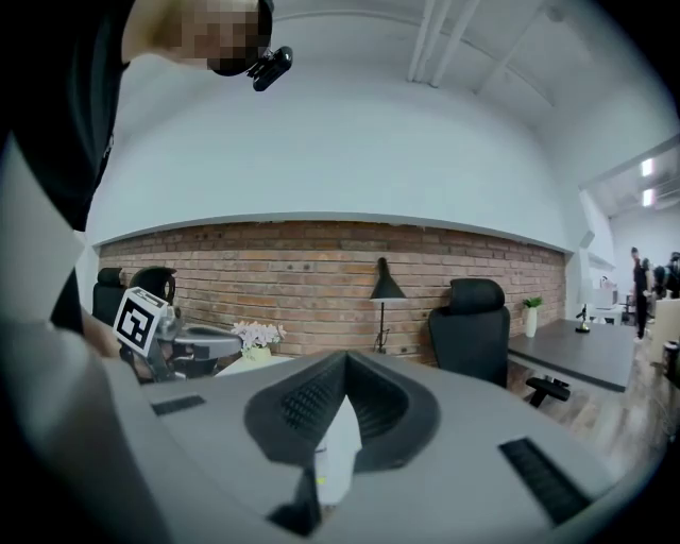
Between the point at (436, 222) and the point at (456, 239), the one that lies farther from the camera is the point at (456, 239).
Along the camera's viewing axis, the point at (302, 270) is 79 centimeters out.
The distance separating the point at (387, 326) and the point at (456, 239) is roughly 65 centimeters.
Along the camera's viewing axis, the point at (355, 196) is 68 centimeters out.
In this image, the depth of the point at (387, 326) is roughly 77 centimeters.
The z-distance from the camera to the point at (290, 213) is 68 centimeters.
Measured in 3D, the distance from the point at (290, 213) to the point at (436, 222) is 70 centimeters.
